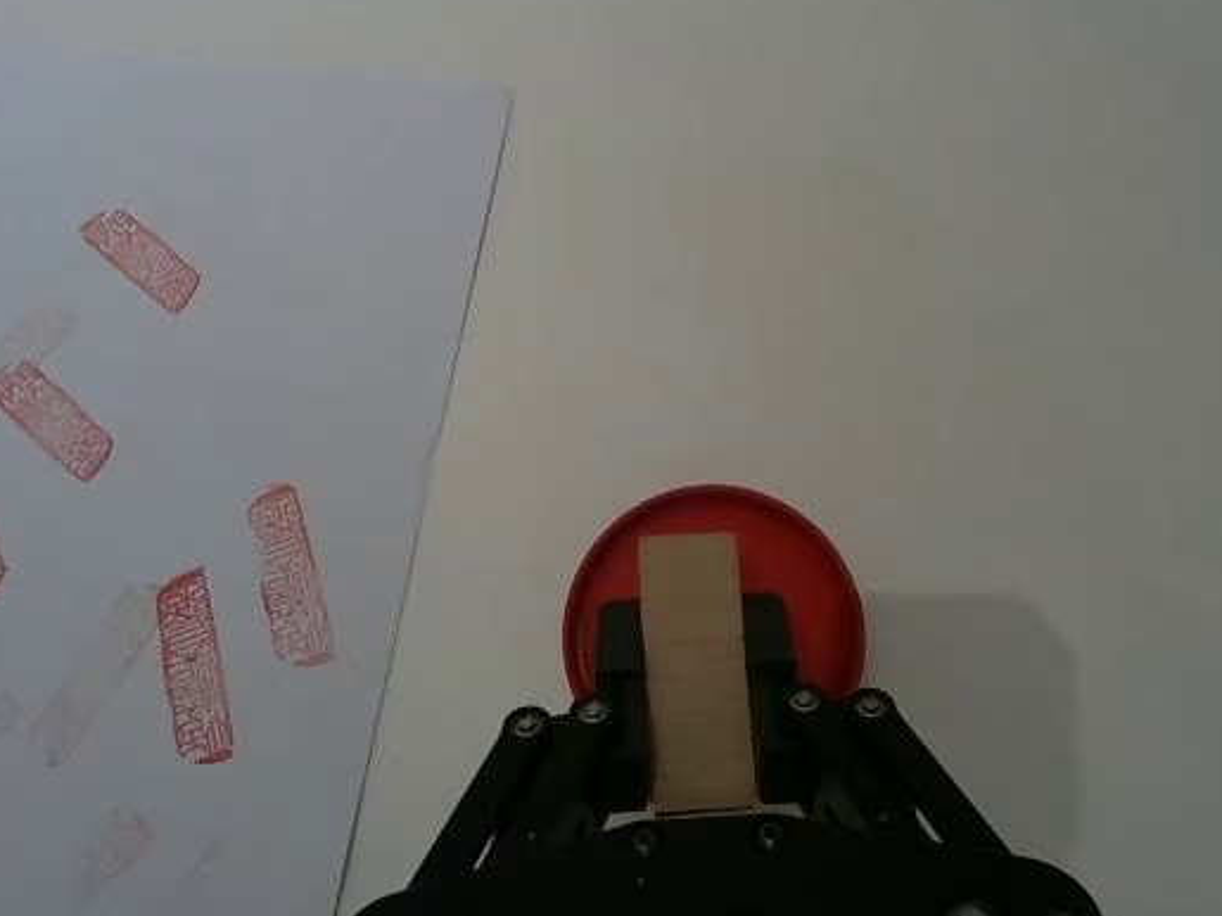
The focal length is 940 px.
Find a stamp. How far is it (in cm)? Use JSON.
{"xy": [694, 665], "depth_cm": 15.9}
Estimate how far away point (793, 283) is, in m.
0.23
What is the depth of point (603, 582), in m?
0.20
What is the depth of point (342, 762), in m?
0.20
